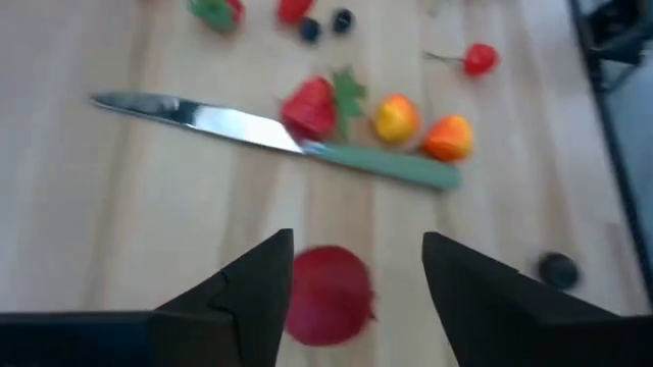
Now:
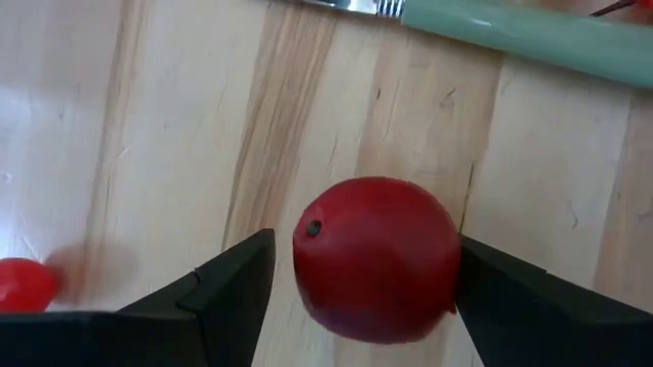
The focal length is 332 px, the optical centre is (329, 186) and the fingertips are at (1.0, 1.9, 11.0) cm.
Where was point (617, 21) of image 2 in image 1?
[420, 157]
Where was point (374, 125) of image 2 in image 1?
[311, 213]
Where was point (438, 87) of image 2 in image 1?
[342, 191]
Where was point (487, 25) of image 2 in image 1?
[362, 160]
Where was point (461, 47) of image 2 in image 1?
[351, 170]
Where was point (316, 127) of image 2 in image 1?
[276, 216]
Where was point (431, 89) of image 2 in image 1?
[339, 193]
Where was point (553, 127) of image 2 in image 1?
[404, 211]
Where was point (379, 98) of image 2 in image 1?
[311, 198]
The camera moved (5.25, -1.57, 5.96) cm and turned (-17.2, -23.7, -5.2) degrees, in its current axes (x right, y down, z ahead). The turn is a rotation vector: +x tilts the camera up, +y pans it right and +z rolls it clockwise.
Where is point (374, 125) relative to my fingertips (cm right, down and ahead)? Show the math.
In image 1: (311, 213)
Lens distortion: small
With the camera's turn undone = (311, 213) rotated by (17.2, 23.7, 5.2) degrees = (458, 114)
Parallax in x = 458 − 374 = 84 px
Pixels from centre = 458 − 329 = 129 px
Depth = (focal length × move right − pixels from centre × move ahead) ÷ parallax = (332 × 5.25 − 129 × 5.96) ÷ 84 = (1743 − 768.84) ÷ 84 = 974.16 ÷ 84 = 11.6 cm
Right of the camera = (x − centre x) × depth ÷ focal length = (374 − 329) × 11.6 ÷ 332 = 1.6 cm
Down from the camera = (y − centre y) × depth ÷ focal length = (125 − 186) × 11.6 ÷ 332 = -2.1 cm
From the fingertips = (right, down, depth) − fingertips = (1.6, -2.1, 11.6) − (1.0, 1.9, 11.0) = (0.6, -4.0, 0.6) cm
Between the fingers? no
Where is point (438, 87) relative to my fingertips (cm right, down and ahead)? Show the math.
In image 1: (342, 191)
Lens distortion: small
With the camera's turn undone = (342, 191) rotated by (17.2, 23.7, 5.2) degrees = (500, 90)
Parallax in x = 500 − 438 = 62 px
Pixels from centre = 500 − 329 = 171 px
Depth = (focal length × move right − pixels from centre × move ahead) ÷ parallax = (332 × 5.25 − 171 × 5.96) ÷ 62 = (1743 − 1019.16) ÷ 62 = 723.84 ÷ 62 = 11.7 cm
Right of the camera = (x − centre x) × depth ÷ focal length = (438 − 329) × 11.7 ÷ 332 = 3.8 cm
Down from the camera = (y − centre y) × depth ÷ focal length = (87 − 186) × 11.7 ÷ 332 = -3.5 cm
From the fingertips = (right, down, depth) − fingertips = (3.8, -3.5, 11.7) − (1.0, 1.9, 11.0) = (2.8, -5.4, 0.7) cm
Between the fingers? no
